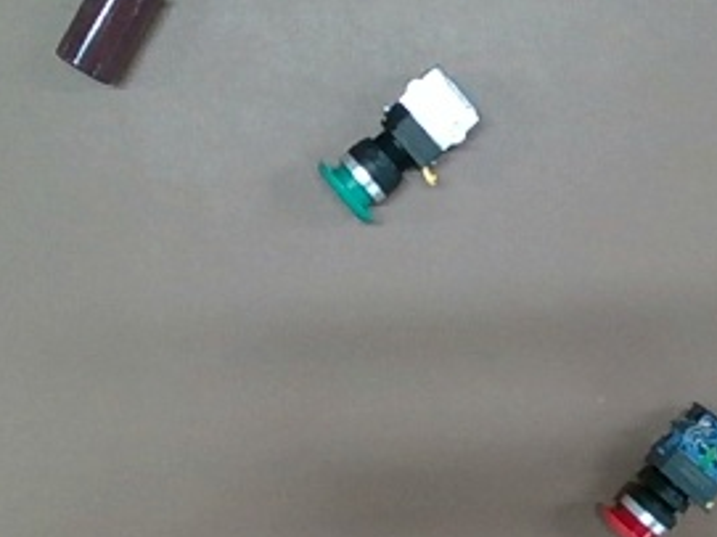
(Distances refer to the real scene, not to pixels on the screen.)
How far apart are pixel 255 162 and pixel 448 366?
0.14m

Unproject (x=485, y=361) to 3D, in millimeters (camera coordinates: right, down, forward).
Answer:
(67, 49, 531)

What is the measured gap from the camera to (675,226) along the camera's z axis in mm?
516

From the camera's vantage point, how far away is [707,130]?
20.05 inches

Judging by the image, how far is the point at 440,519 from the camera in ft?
1.78

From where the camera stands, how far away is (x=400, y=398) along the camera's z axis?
0.54 meters

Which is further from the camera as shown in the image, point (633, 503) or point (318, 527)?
point (318, 527)

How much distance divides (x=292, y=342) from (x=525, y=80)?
178 mm

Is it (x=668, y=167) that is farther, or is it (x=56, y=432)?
(x=56, y=432)

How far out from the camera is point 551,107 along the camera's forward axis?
0.51 meters

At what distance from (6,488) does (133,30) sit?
0.25 meters

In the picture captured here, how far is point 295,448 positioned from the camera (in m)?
0.54

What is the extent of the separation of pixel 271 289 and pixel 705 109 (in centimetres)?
23.8

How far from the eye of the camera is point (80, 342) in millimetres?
545

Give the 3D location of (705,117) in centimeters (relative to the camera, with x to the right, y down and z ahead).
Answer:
(17.4, -7.5, 50.9)

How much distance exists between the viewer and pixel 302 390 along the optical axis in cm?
54.0

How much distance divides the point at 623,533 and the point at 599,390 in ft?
0.25

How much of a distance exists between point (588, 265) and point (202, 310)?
0.20m

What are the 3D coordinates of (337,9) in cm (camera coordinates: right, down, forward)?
(-1.0, -12.7, 51.6)

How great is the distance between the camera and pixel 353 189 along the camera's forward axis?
499 mm
